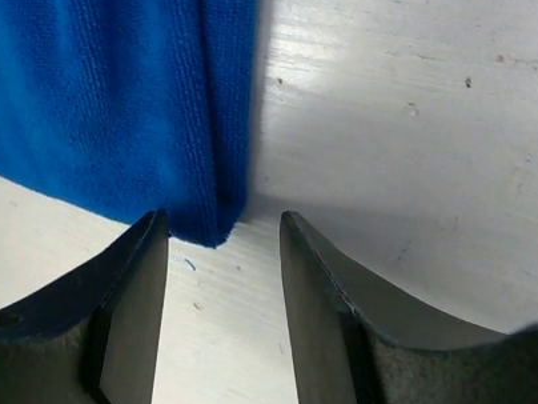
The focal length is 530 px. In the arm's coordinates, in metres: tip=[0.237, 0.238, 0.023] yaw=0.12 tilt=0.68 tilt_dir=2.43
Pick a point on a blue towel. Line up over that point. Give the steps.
Blue towel: at (61, 10)
Where the gripper would land: (233, 215)
Offset right in the image ≈ -0.043 m
Offset up in the image ≈ 0.058 m
Image right, in the arm's axes = (cos(yaw), sin(yaw)) = (cos(0.12), sin(0.12)) = (0.993, 0.120)
Image up, in the arm's axes = (-sin(yaw), cos(yaw)) = (-0.120, 0.993)
Move = offset right × image right + offset up × image up = -0.043 × (0.993, 0.120) + 0.058 × (-0.120, 0.993) = (-0.050, 0.052) m
New position = tip + move = (0.237, 0.238) + (-0.050, 0.052) = (0.187, 0.290) m
Distance to move = √((-0.050)² + 0.052²) = 0.072 m
Lined up before moving (within 0.02 m)? 0.072 ≥ 0.02, so no
